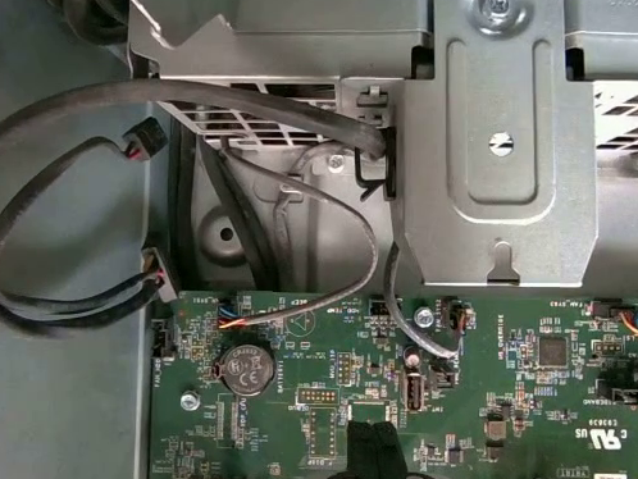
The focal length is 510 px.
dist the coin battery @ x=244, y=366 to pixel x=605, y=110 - 16 centimeters.
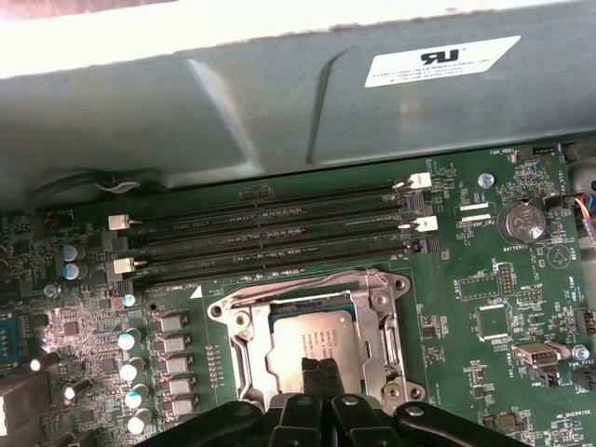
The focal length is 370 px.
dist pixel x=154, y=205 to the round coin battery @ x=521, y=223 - 19 centimeters.
